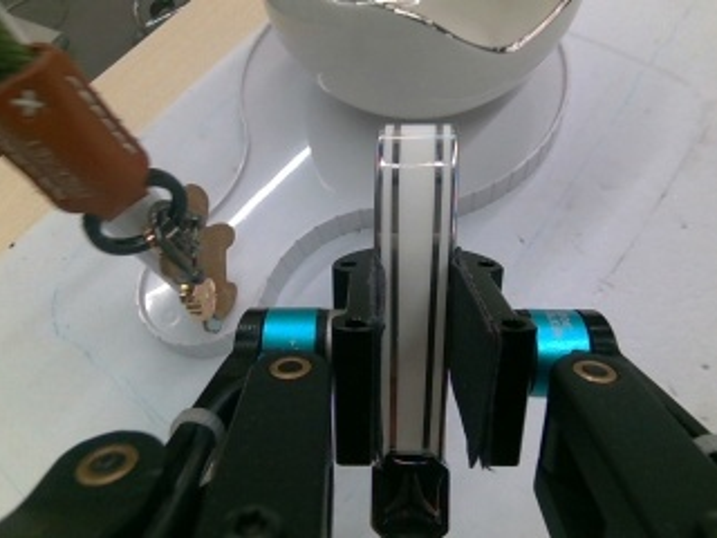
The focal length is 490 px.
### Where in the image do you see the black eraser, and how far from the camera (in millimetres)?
I don't see a black eraser.

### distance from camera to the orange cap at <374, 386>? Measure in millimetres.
I can't tell, because I don't see any orange cap.

